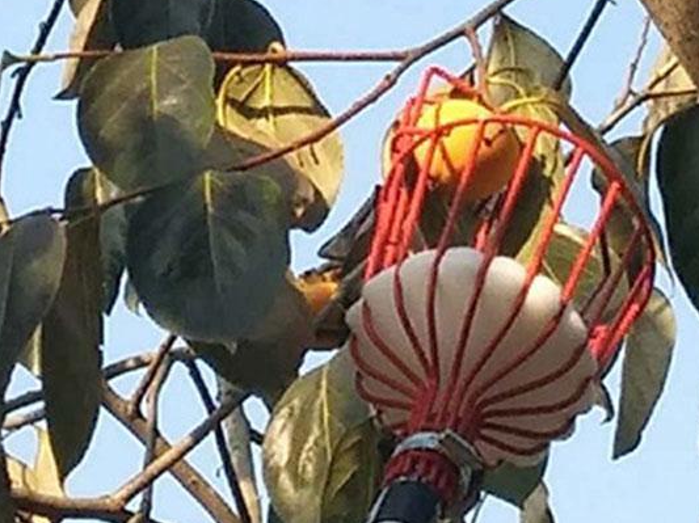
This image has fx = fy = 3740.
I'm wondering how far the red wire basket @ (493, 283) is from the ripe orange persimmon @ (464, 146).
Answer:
approx. 22 cm
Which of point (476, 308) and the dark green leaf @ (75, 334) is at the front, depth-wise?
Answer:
point (476, 308)
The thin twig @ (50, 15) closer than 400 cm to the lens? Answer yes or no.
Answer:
yes
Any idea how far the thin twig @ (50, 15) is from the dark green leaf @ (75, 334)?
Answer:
approx. 29 cm
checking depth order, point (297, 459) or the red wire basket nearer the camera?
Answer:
the red wire basket
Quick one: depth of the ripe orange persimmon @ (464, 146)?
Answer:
approx. 227 cm
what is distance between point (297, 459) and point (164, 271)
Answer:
approx. 26 cm
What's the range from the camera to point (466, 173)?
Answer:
approx. 226 cm
